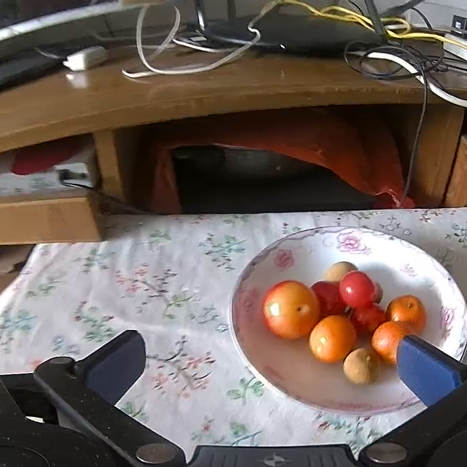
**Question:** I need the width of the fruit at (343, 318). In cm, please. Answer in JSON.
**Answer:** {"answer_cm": 3.5}

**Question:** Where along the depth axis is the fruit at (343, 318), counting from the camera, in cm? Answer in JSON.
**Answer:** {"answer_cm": 27.2}

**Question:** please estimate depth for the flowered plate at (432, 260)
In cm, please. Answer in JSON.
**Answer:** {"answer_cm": 31.6}

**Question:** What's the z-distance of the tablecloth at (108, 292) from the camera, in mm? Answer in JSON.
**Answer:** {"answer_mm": 332}

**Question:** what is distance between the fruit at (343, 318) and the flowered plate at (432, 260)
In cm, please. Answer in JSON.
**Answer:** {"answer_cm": 10.5}

